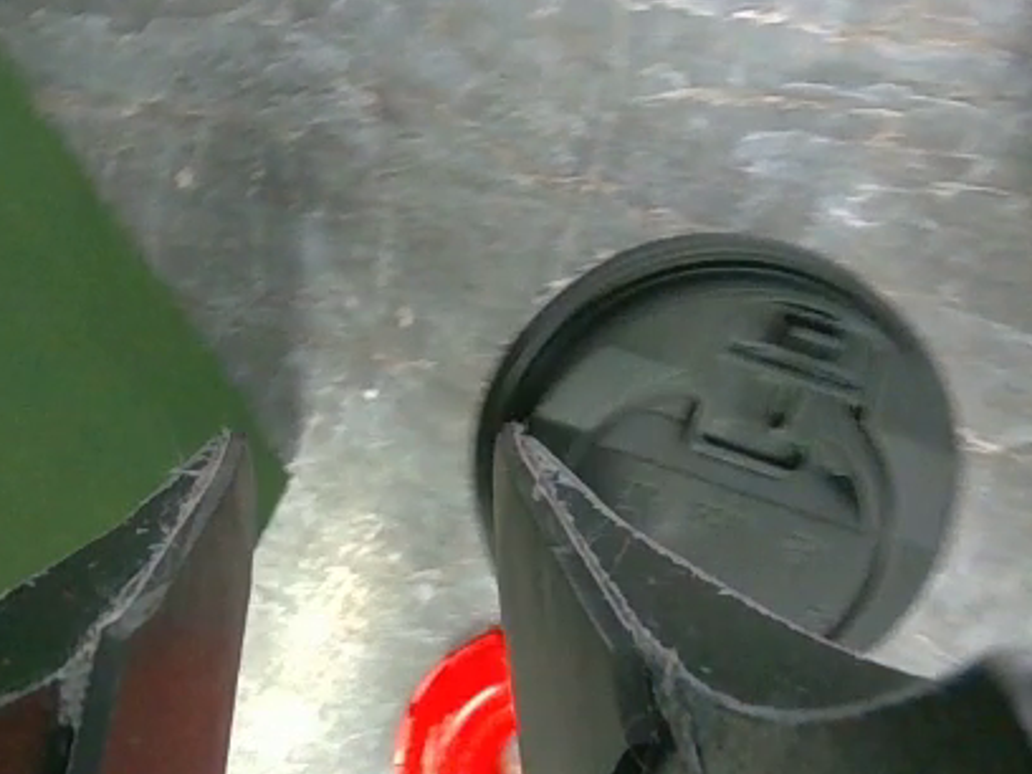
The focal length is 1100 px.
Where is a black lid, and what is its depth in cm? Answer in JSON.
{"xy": [722, 380], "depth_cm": 19.1}
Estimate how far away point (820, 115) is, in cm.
29.7
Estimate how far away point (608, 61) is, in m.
0.297
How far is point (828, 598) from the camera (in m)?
0.197
